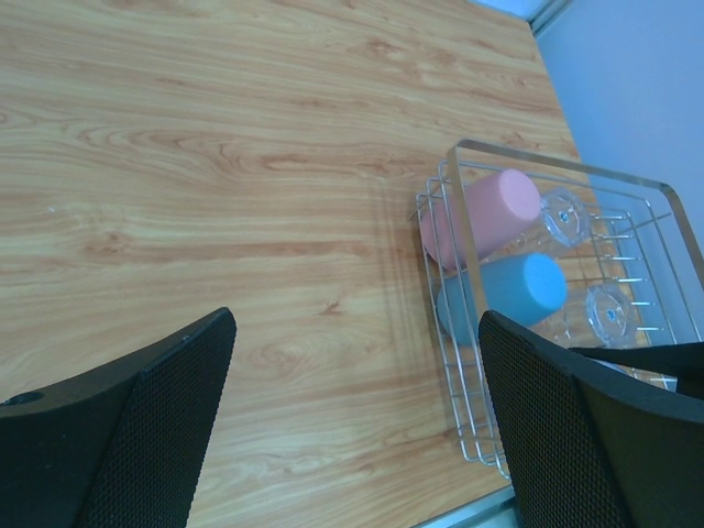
Operator: From the camera's point of view, is point (x=317, y=33) more than 28 centimetres away?
Robot: yes
Operator: Quick one: point (x=613, y=131) or point (x=53, y=198), which is farther out from the camera?
Robot: point (x=613, y=131)
Operator: ok so point (x=161, y=262) and point (x=629, y=437), which one is further away from the camera in this shot
Robot: point (x=161, y=262)
Operator: Tell me how far it is between point (x=681, y=35) and point (x=629, y=437).
Robot: 79.9 centimetres
Operator: Okay, how far behind point (x=462, y=198) does point (x=681, y=35) sit?
Robot: 24.5 centimetres
Operator: Point (x=613, y=131) from point (x=462, y=198), distance?
Robot: 50.3 centimetres
Operator: Judging from the image, how far is point (x=53, y=198) from point (x=317, y=33)?
Robot: 35.9 centimetres
